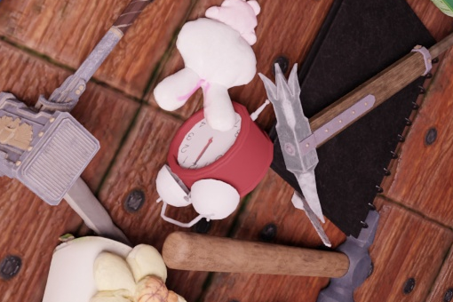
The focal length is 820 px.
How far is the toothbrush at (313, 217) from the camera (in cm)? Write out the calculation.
Edges: (293, 194), (331, 245)
True size parallel to the image plane ≈ 5.7 cm
Size in the image = √((331 - 293)² + (245 - 194)²) = 64 px
Distance from the camera = focal length · true size / size in the image = 820 · 5.7 / 64 = 73.0 cm
